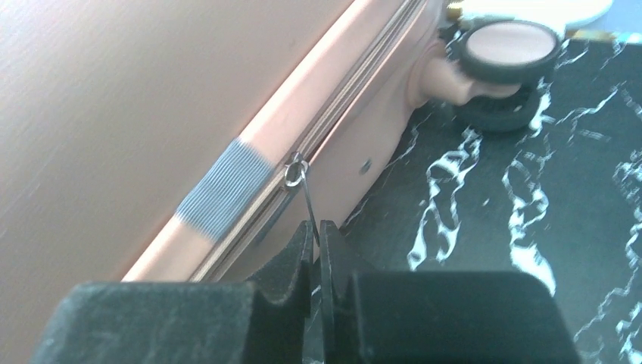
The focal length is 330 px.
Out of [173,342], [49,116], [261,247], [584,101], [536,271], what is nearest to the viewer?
[173,342]

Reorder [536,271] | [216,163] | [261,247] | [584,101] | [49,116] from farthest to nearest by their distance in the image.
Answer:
[584,101]
[536,271]
[261,247]
[216,163]
[49,116]

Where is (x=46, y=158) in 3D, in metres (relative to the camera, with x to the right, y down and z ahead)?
(-0.069, -0.007, 0.081)

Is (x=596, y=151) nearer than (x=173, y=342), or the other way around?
(x=173, y=342)

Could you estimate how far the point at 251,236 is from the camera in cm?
12.3

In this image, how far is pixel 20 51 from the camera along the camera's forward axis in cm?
7.5

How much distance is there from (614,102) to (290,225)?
222mm

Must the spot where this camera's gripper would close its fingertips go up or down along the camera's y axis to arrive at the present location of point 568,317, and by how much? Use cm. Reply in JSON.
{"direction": "down", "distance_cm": 4.9}

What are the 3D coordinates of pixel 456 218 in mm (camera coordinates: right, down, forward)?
(87, 21, 210)

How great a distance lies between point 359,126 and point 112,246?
0.115 metres

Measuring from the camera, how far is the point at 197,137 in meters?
0.102

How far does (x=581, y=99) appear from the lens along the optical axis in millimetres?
216

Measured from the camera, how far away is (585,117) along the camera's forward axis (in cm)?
21.0

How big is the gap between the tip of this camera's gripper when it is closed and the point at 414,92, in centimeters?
12.4

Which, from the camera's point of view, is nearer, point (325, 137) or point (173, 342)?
point (173, 342)

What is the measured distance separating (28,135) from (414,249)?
0.192 m

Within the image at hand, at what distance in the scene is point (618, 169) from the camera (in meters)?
0.190

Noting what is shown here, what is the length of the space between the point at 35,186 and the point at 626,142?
11.04 inches

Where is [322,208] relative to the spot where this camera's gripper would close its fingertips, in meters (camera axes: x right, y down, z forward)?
(0.002, -0.007, 0.023)

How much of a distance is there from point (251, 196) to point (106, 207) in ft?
0.140

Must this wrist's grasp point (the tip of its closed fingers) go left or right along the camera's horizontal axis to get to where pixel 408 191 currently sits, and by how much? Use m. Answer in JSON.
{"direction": "right", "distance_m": 0.062}

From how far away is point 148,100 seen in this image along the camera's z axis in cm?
9.2

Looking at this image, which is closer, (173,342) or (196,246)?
(173,342)

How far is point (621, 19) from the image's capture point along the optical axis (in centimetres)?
22.2

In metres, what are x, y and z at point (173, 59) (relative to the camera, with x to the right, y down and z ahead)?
(-0.042, -0.036, 0.093)

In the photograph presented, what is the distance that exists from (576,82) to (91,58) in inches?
10.83

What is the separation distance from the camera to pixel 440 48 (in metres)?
0.216
